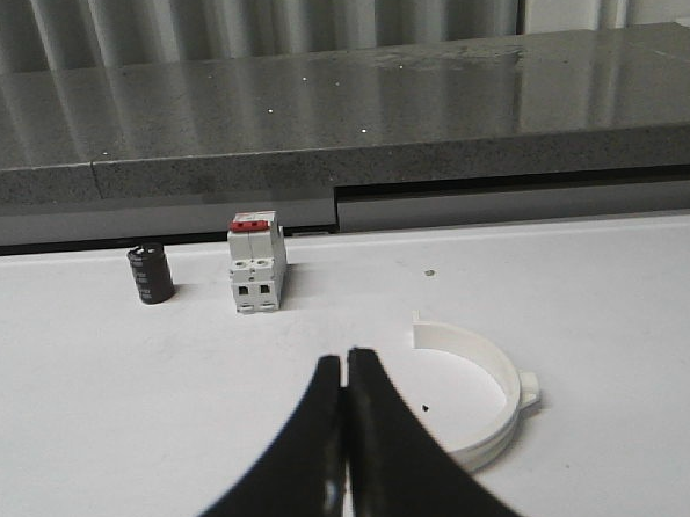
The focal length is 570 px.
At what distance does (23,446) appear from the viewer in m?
0.362

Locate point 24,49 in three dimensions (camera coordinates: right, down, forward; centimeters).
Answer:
(-62.2, -40.7, 110.5)

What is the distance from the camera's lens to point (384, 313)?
46.0 cm

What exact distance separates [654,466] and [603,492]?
0.036 metres

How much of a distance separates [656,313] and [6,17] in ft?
3.891

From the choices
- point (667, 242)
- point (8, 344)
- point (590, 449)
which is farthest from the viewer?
point (667, 242)

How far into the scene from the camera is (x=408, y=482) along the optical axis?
71mm

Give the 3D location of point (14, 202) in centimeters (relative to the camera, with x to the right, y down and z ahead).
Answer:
(-32.5, -5.5, 56.3)

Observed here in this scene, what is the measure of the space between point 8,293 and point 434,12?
2.785ft

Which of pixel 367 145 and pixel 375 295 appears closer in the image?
pixel 375 295

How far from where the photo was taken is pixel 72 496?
32.6 centimetres

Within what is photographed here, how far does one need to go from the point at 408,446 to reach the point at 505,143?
0.499m

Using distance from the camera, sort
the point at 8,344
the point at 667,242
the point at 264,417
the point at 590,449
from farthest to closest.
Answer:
1. the point at 667,242
2. the point at 8,344
3. the point at 264,417
4. the point at 590,449

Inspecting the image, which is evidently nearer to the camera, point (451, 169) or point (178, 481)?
point (178, 481)

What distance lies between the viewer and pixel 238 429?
0.361 meters

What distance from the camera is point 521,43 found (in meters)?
0.988

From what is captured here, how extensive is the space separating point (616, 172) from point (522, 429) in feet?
1.107

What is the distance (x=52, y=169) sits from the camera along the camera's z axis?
0.545 metres

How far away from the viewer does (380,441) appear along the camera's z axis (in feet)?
0.268

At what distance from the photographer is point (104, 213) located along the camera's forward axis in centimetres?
57.9

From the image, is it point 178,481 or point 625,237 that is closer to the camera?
point 178,481

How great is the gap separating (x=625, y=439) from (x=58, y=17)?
115.7cm

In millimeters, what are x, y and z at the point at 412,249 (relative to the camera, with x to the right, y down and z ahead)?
(65, -8, 549)
